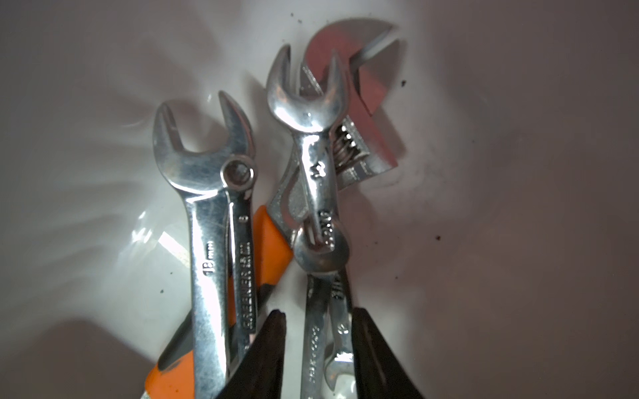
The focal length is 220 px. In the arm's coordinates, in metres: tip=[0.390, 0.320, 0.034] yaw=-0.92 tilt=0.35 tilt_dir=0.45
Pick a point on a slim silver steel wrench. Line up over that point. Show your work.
Slim silver steel wrench: at (317, 331)
Going straight down, the gripper lands at: (315, 310)
Gap right in the picture ≈ 0.001 m
Gap up in the picture ≈ -0.011 m
Picture right, in the arm's axes = (cos(yaw), sin(yaw)) = (cos(-0.92), sin(-0.92)) = (0.606, -0.796)
Picture up, in the arm's axes = (-sin(yaw), cos(yaw)) = (0.796, 0.606)
Move = gap right × picture right + gap up × picture up = 0.001 × (0.606, -0.796) + (-0.011) × (0.796, 0.606) = (-0.008, -0.007) m
Target = tip + move = (0.390, 0.320) + (-0.008, -0.007) = (0.382, 0.313) m
Distance to move = √((-0.008)² + (-0.007)²) = 0.011 m
Lined up to begin with (within 0.02 m)? 0.011 < 0.02, so yes
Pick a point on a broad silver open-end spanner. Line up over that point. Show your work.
Broad silver open-end spanner: at (207, 241)
Going straight down, the gripper lands at: (315, 310)
Gap right in the picture ≈ -0.044 m
Gap up in the picture ≈ 0.035 m
Picture right, in the arm's axes = (cos(yaw), sin(yaw)) = (cos(-0.92), sin(-0.92)) = (0.606, -0.796)
Picture up, in the arm's axes = (-sin(yaw), cos(yaw)) = (0.796, 0.606)
Move = gap right × picture right + gap up × picture up = -0.044 × (0.606, -0.796) + 0.035 × (0.796, 0.606) = (0.001, 0.056) m
Target = tip + move = (0.390, 0.320) + (0.001, 0.056) = (0.391, 0.376) m
Distance to move = √(0.001² + 0.056²) = 0.056 m
Lined up to begin with (within 0.02 m)? 0.056 ≥ 0.02, so no
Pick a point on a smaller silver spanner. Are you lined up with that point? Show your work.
Smaller silver spanner: at (340, 349)
Going straight down, the gripper lands at: (315, 310)
Gap right in the picture ≈ 0.012 m
Gap up in the picture ≈ -0.020 m
Picture right, in the arm's axes = (cos(yaw), sin(yaw)) = (cos(-0.92), sin(-0.92)) = (0.606, -0.796)
Picture up, in the arm's axes = (-sin(yaw), cos(yaw)) = (0.796, 0.606)
Move = gap right × picture right + gap up × picture up = 0.012 × (0.606, -0.796) + (-0.020) × (0.796, 0.606) = (-0.009, -0.022) m
Target = tip + move = (0.390, 0.320) + (-0.009, -0.022) = (0.381, 0.298) m
Distance to move = √((-0.009)² + (-0.022)²) = 0.024 m
Lined up (within 0.02 m)? 0.024 ≥ 0.02, so no
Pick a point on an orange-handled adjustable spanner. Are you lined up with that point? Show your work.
Orange-handled adjustable spanner: at (367, 112)
Going straight down, the gripper lands at: (315, 310)
Gap right in the picture ≈ 0.020 m
Gap up in the picture ≈ 0.083 m
Picture right, in the arm's axes = (cos(yaw), sin(yaw)) = (cos(-0.92), sin(-0.92)) = (0.606, -0.796)
Picture up, in the arm's axes = (-sin(yaw), cos(yaw)) = (0.796, 0.606)
Move = gap right × picture right + gap up × picture up = 0.020 × (0.606, -0.796) + 0.083 × (0.796, 0.606) = (0.078, 0.034) m
Target = tip + move = (0.390, 0.320) + (0.078, 0.034) = (0.468, 0.354) m
Distance to move = √(0.078² + 0.034²) = 0.085 m
Lined up (within 0.02 m)? 0.085 ≥ 0.02, so no
